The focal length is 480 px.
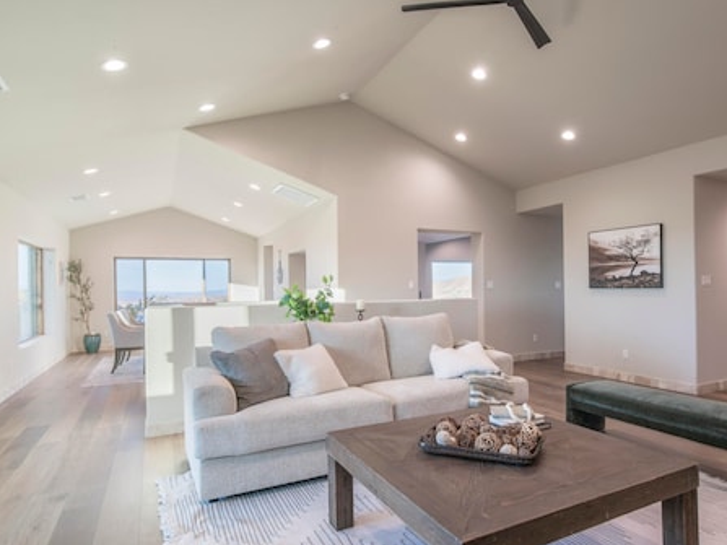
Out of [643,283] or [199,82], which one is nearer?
[199,82]

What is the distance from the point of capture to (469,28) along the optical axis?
14.5 feet

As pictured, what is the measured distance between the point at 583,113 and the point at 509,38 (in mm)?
1278

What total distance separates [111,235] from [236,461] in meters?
8.98

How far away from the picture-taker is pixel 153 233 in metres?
10.5

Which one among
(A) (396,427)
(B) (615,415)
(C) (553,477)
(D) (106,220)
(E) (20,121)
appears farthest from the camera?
(D) (106,220)

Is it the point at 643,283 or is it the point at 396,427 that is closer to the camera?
the point at 396,427

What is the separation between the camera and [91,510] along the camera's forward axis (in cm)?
261

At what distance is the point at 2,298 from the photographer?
17.5ft

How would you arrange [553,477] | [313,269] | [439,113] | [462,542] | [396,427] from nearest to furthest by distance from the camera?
[462,542], [553,477], [396,427], [439,113], [313,269]

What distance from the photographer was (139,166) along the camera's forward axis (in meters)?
6.59

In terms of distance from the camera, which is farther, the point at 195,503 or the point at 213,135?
the point at 213,135

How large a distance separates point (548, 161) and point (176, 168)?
529 cm

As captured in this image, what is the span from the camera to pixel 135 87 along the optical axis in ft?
12.8

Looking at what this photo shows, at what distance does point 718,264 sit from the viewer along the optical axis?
5.08m

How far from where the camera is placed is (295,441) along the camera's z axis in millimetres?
2763

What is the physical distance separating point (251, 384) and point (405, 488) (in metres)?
1.54

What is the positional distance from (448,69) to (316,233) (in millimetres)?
3102

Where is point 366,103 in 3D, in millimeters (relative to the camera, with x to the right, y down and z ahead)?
(62, -2244, 6468)

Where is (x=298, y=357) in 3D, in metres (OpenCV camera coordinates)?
(-0.43, 0.57, 3.20)

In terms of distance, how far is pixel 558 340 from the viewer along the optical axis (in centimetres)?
776

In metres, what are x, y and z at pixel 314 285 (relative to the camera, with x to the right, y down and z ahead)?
(-0.73, 0.21, 7.41)

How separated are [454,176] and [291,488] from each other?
211 inches
